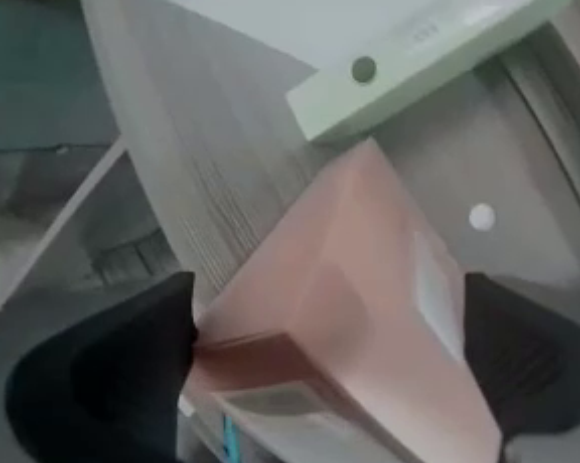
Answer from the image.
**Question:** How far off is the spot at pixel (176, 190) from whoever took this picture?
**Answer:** I'd estimate 144 millimeters.

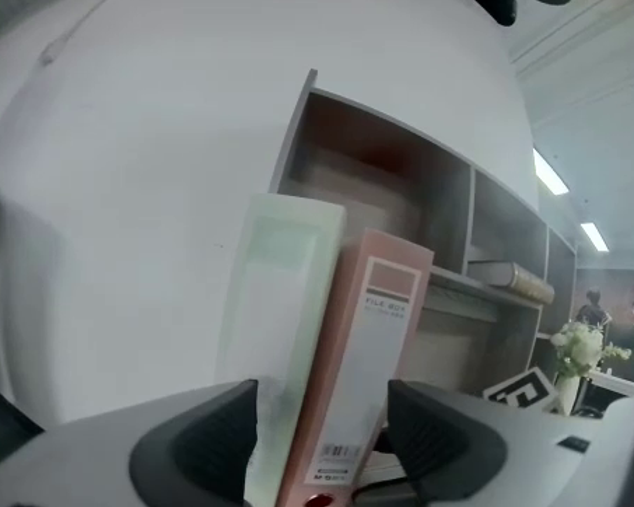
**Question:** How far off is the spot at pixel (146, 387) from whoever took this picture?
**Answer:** I'd estimate 314 millimeters.

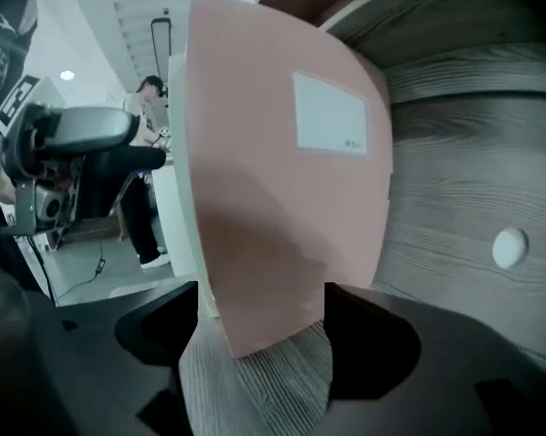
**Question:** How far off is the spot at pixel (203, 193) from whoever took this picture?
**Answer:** I'd estimate 78 millimeters.

